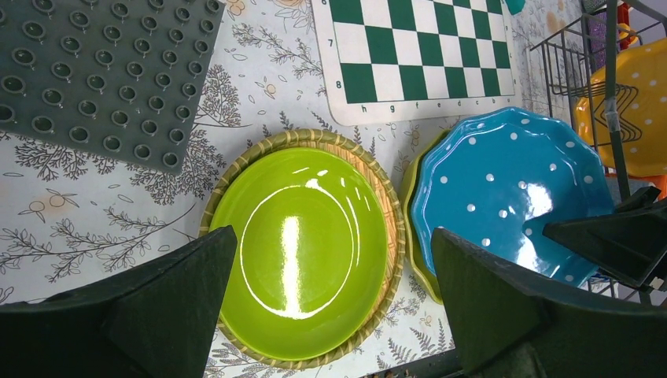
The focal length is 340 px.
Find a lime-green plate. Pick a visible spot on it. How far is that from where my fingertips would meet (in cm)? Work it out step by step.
Where the fingertips would meet: at (330, 235), depth ≈ 14.9 cm
Lime-green plate: at (303, 248), depth ≈ 25.9 cm
Forward = object depth - fingertip depth = 25.9 - 14.9 = 11.0 cm
Right of the fingertips ≈ -2.2 cm
Down from the fingertips ≈ 2.4 cm
Distance = sqrt(forward^2 + right^2 + down^2) = sqrt(11.0^2 + (-2.2)^2 + 2.4^2) = 11.5 cm
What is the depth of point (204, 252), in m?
0.115
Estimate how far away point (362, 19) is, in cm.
32.0
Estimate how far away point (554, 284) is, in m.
0.085
